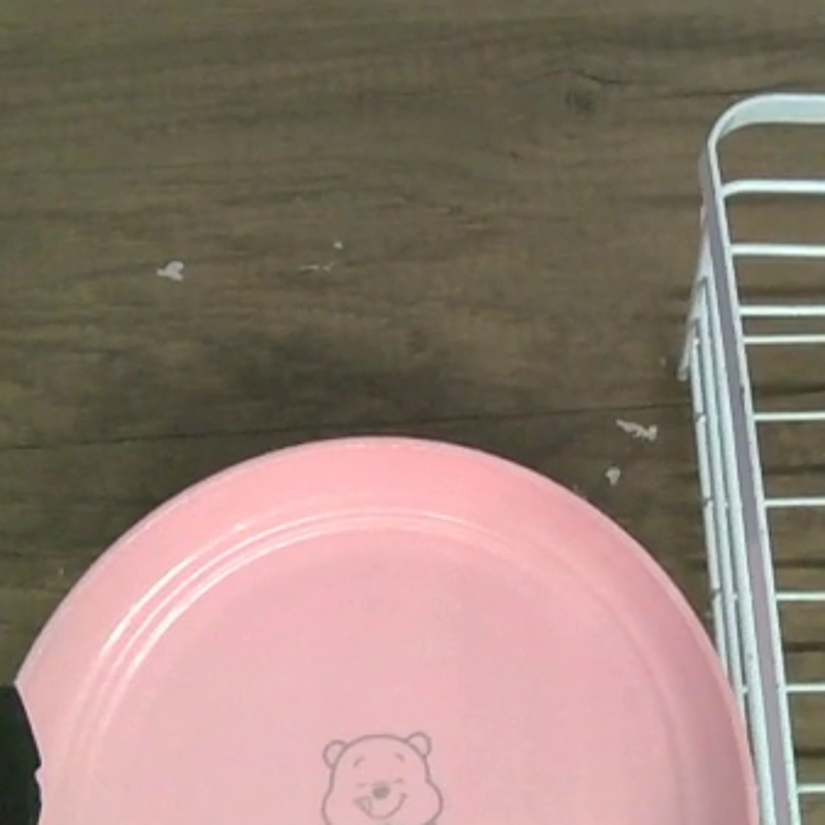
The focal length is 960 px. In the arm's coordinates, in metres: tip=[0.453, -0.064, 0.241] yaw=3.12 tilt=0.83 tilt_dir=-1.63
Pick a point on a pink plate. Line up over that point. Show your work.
Pink plate: pixel (377, 706)
Where the gripper would land: (454, 775)
Gap right in the image ≈ -0.021 m
Gap up in the image ≈ 0.019 m
Image right, in the arm's axes = (cos(yaw), sin(yaw)) = (cos(3.12), sin(3.12)) = (-1.000, 0.022)
Image up, in the arm's axes = (-sin(yaw), cos(yaw)) = (-0.022, -1.000)
Move = gap right × image right + gap up × image up = -0.021 × (-1.000, 0.022) + 0.019 × (-0.022, -1.000) = (0.021, -0.019) m
New position = tip + move = (0.453, -0.064) + (0.021, -0.019) = (0.474, -0.083) m
Length of the move = √(0.021² + (-0.019)²) = 0.028 m
Lined up before the move (within 0.02 m)? 0.028 ≥ 0.02, so no
